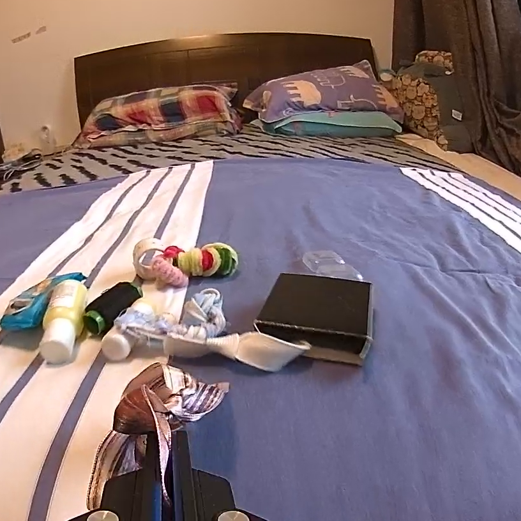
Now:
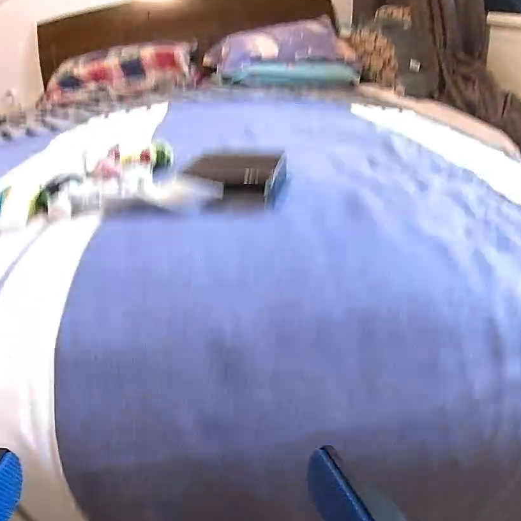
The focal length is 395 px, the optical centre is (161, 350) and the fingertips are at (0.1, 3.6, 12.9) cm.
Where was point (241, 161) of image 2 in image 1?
[323, 288]
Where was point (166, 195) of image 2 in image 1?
[249, 351]
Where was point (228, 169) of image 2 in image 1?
[312, 307]
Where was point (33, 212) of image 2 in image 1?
[81, 331]
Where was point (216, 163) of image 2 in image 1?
[296, 292]
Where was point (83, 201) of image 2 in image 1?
[144, 341]
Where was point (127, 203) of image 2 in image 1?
[198, 353]
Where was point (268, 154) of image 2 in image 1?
[352, 279]
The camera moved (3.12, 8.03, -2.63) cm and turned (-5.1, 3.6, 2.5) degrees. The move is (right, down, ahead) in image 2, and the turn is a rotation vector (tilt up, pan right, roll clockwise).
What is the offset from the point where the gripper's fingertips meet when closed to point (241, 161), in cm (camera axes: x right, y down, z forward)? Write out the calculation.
Same point in image 1: (323, 288)
Lens distortion: too large to triangulate
Estimated depth ≈ 27.4 cm
Right of the camera ≈ 6.1 cm
Down from the camera ≈ -14.5 cm
From the fingertips = (right, down, depth) - fingertips = (6.1, -14.5, 27.4) - (0.1, 3.6, 12.9) = (6.0, -18.1, 14.5) cm
Between the fingers? no
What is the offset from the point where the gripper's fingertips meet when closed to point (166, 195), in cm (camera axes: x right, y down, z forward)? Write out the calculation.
Same point in image 1: (249, 351)
Lens distortion: small
Corrected for the turn = (249, 351) rotated by (5.1, -3.6, -2.5) degrees = (223, 313)
Shift in y = 313 - 195 = 118 px
Pixels from centre = 313 - 350 = -37 px
Depth = (focal length * move down - pixels from centre * move ahead) / shift = (395 * 8.03 - (-37) * (-2.63)) / 118 = (3171.85 - 97.31) / 118 = 3074.54 / 118 = 26.1 cm
Right of the camera ≈ 0.4 cm
Down from the camera ≈ -10.7 cm
From the fingertips = (right, down, depth) - fingertips = (0.4, -10.7, 26.1) - (0.1, 3.6, 12.9) = (0.3, -14.3, 13.2) cm
Between the fingers? no
